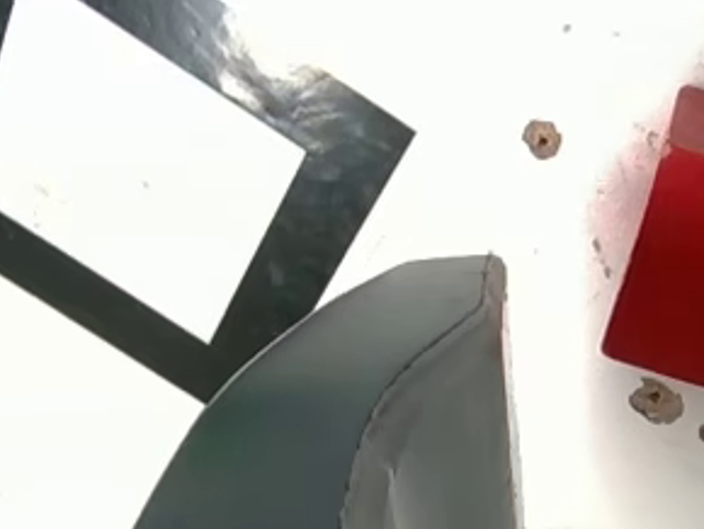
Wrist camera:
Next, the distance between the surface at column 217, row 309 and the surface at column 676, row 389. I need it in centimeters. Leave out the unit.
11.2

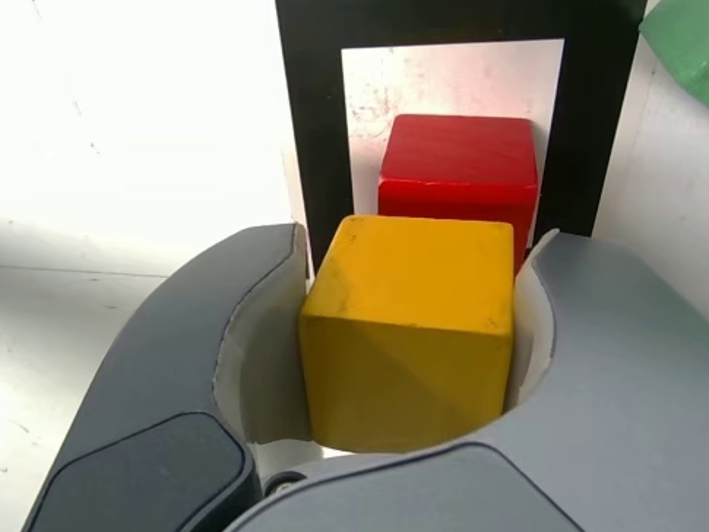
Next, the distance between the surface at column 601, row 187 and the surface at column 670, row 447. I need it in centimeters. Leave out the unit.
13.6

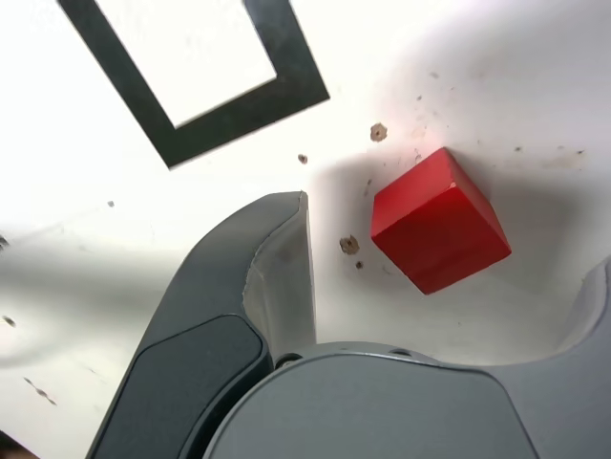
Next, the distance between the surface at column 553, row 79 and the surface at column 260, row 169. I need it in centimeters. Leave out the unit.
13.3

